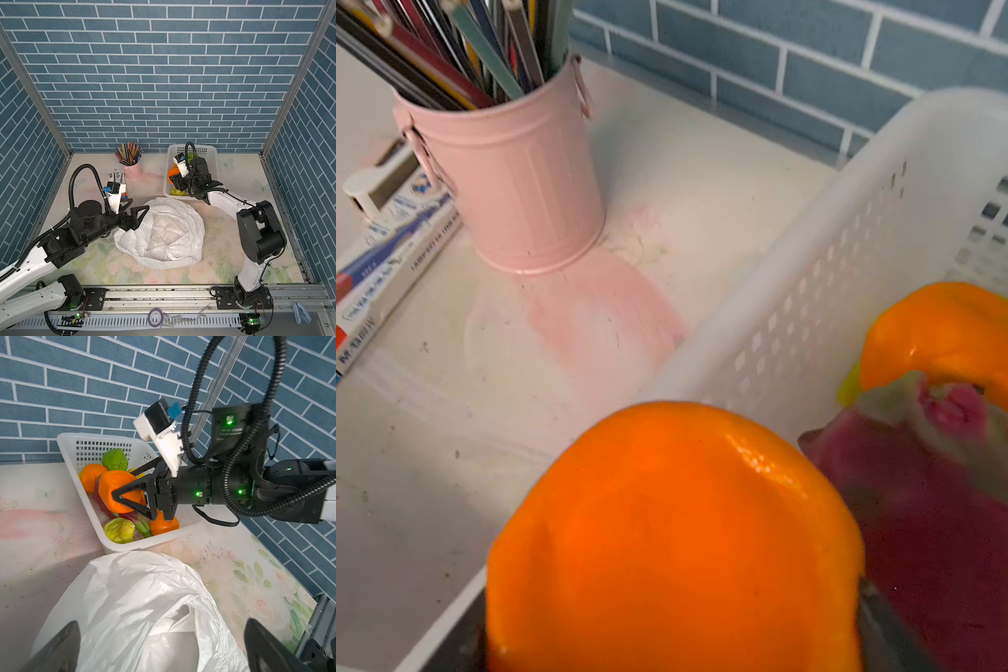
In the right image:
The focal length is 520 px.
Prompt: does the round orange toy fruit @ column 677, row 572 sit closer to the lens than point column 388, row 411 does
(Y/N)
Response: Y

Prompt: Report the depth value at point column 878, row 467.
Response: 17.1 centimeters.

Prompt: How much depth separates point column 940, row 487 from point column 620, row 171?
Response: Around 21.8 centimeters, I think.

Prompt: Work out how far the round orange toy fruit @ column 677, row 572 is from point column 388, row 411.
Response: My estimate is 26.4 centimeters.

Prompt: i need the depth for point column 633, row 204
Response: Looks like 36.4 centimeters.

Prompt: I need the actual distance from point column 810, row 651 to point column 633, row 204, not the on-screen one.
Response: Roughly 31.5 centimeters in a straight line.

